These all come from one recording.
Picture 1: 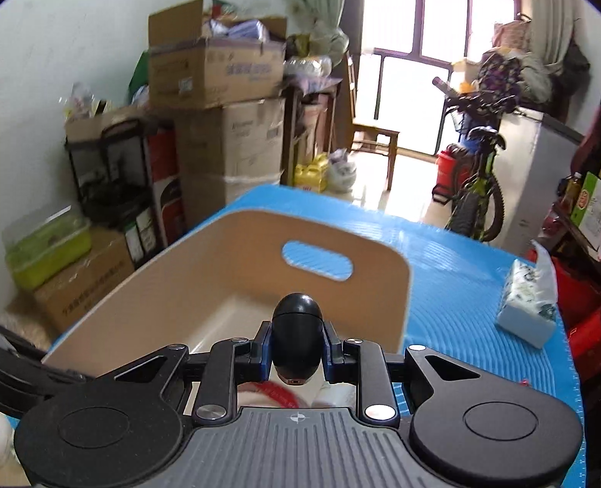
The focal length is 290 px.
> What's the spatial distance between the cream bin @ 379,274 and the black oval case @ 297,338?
roughly 18.3 centimeters
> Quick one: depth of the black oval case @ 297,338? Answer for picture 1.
roughly 11.1 centimeters
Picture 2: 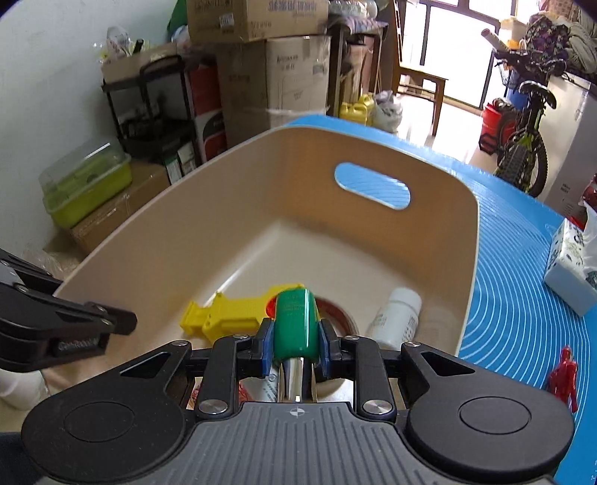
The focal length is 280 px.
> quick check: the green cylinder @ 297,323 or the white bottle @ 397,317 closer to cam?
the green cylinder
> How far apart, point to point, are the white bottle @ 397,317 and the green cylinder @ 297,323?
roughly 12.0 centimeters
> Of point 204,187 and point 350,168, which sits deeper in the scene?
point 350,168
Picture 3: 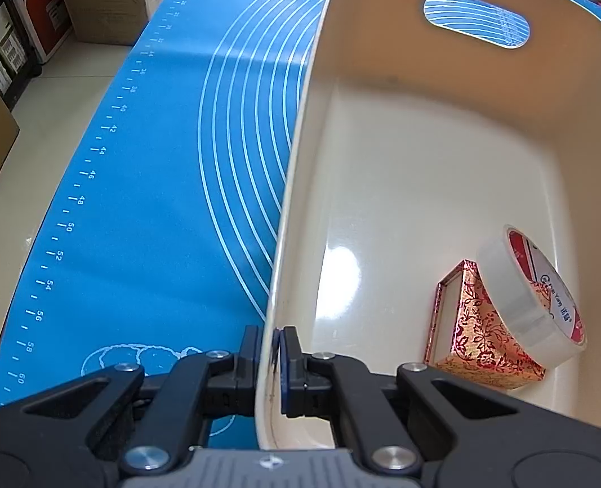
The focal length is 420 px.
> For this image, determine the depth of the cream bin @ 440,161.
roughly 27.7 centimeters
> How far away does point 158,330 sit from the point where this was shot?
roughly 21.5 centimeters
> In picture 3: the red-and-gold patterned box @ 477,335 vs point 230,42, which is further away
point 230,42
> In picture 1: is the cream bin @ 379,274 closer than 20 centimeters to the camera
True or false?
false
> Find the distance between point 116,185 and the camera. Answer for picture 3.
roughly 24.9 centimeters
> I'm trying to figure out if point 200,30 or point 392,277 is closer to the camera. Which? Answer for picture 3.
point 392,277
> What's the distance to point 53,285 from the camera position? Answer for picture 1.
roughly 62.2 centimeters
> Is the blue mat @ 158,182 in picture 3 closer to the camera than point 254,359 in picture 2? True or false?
false
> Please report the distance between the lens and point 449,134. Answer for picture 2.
roughly 167.3 centimeters
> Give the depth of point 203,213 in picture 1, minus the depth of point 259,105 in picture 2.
24.8 centimeters
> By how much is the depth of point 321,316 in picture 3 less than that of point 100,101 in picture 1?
43.1 centimeters
